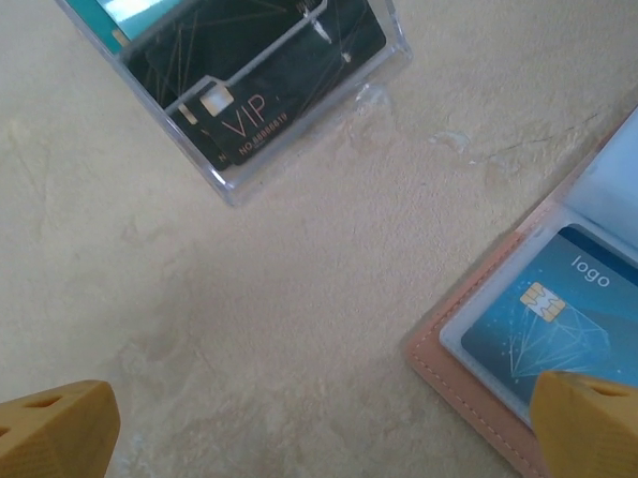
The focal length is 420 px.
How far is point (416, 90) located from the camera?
18.1cm

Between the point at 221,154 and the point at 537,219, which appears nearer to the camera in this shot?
the point at 537,219

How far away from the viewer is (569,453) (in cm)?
8.2

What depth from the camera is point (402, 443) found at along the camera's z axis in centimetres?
13.3

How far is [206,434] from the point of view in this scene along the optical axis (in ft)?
0.485

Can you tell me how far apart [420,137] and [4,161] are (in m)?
0.222

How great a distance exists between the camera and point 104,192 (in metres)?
0.201

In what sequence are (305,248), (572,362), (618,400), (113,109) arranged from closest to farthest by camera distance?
(618,400) → (572,362) → (305,248) → (113,109)

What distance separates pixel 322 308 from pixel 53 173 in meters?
0.163

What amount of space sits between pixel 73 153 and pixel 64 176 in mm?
13

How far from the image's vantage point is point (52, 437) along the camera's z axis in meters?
0.073

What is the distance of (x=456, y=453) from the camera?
12.8 cm

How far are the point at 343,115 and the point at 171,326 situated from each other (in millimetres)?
115

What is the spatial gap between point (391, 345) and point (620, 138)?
0.104 meters

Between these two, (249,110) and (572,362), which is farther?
(249,110)

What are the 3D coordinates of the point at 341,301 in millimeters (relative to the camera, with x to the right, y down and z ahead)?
(8, 23, 154)

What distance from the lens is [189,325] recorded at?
0.165m

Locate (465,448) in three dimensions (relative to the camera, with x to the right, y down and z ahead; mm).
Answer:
(45, 65, 128)

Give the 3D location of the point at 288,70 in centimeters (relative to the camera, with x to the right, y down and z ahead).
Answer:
(-1.2, -6.7, 16.6)

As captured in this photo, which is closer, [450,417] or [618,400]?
[618,400]

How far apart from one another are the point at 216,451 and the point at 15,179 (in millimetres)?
181

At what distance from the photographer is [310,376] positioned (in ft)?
0.482

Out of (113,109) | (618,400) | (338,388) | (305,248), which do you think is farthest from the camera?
(113,109)
